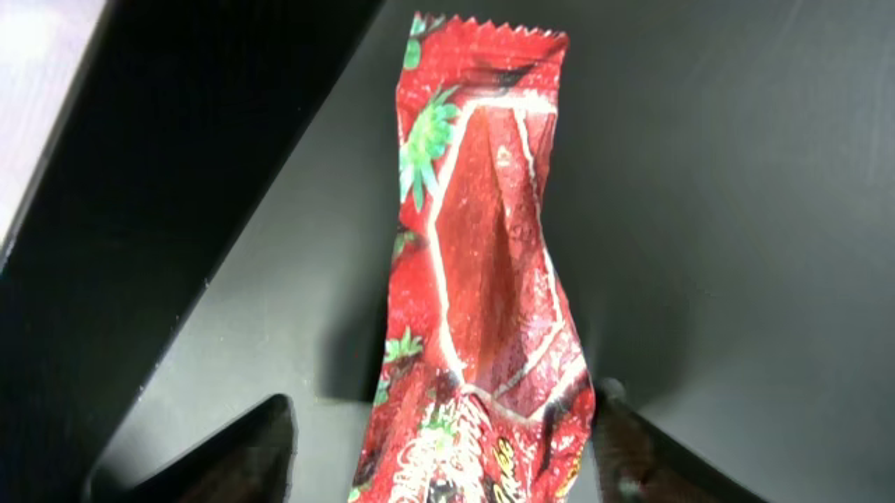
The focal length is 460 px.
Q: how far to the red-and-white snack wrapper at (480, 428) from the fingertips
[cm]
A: 0.9 cm
